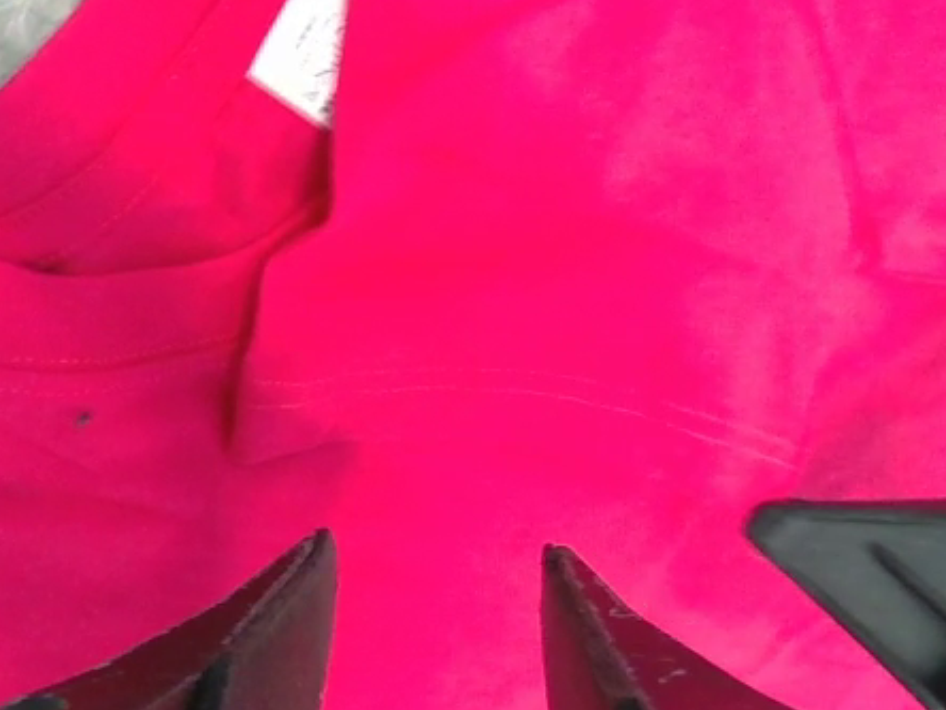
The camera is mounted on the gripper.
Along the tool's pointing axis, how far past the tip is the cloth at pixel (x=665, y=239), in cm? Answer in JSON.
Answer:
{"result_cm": 11.2}
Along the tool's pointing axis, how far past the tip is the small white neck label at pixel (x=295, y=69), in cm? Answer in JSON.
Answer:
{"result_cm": 8.3}
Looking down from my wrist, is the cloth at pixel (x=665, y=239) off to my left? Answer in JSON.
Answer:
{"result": false}
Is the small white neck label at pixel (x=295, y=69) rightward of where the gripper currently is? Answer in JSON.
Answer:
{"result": false}
